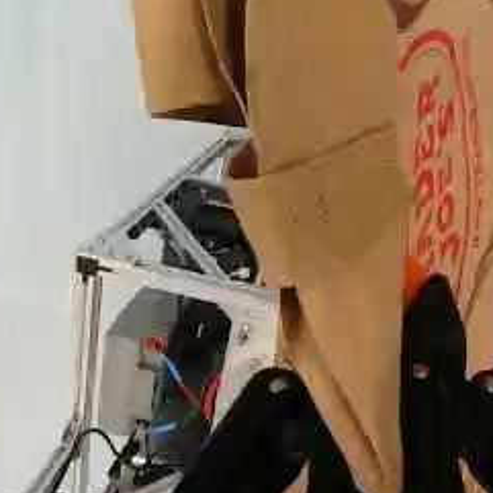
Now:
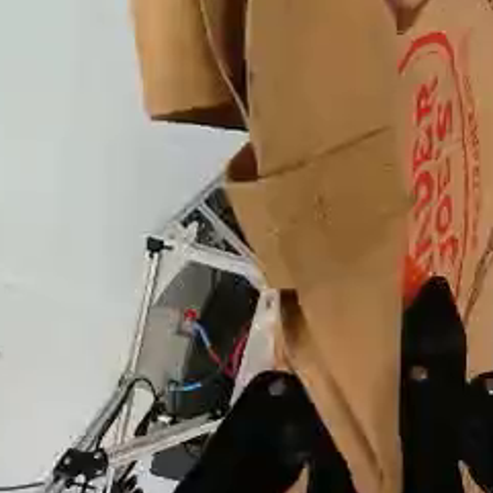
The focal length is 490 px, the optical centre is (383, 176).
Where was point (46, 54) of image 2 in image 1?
out of view
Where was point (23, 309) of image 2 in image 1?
out of view
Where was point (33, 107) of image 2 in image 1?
out of view
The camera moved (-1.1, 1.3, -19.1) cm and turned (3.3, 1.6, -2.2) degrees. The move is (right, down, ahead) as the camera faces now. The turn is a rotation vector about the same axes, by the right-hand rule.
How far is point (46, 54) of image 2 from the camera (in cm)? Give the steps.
Same point in image 1: out of view, so can't triangulate
Depth by eye ≈ 117.3 cm
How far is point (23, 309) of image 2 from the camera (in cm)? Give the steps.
Same point in image 1: out of view, so can't triangulate
Depth by eye ≈ 138.0 cm
